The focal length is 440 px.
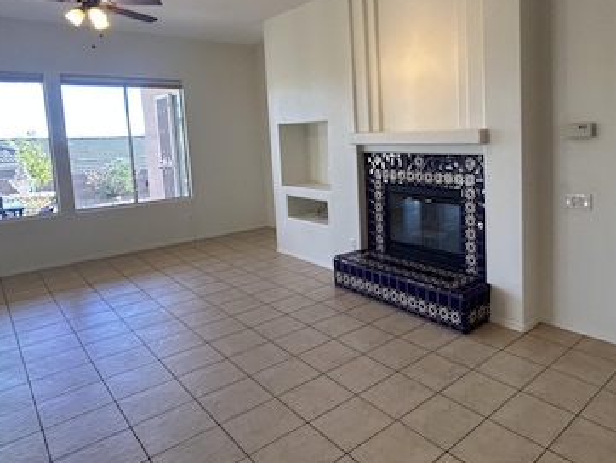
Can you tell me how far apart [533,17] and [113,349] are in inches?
157

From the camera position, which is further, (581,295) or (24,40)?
(24,40)

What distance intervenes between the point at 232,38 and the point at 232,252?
10.5 ft

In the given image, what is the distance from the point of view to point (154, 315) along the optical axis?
4.43 metres

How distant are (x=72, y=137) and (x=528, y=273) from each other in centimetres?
575

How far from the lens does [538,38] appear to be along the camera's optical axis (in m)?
2.84

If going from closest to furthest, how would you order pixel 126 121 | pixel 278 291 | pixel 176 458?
pixel 176 458 < pixel 278 291 < pixel 126 121

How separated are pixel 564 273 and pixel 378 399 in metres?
1.66

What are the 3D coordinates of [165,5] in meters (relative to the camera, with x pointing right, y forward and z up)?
(-1.51, 5.04, 2.51)

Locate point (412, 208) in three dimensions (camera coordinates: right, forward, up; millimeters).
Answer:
(1023, 4126, 229)

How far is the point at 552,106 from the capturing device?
9.51 feet

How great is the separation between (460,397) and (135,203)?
18.1ft

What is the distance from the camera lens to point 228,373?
10.6 ft

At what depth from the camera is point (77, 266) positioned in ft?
21.0

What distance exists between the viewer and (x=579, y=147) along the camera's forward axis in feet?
9.14

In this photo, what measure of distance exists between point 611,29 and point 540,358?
7.33 ft

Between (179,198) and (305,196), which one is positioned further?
(179,198)

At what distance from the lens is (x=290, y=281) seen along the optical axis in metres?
4.96

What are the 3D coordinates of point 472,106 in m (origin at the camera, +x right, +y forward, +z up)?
(1.34, 3.32, 1.02)

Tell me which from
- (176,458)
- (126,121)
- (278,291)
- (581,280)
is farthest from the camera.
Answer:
(126,121)

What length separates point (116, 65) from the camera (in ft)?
20.9

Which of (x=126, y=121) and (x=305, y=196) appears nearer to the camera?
(x=305, y=196)

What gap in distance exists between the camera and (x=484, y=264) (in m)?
3.47
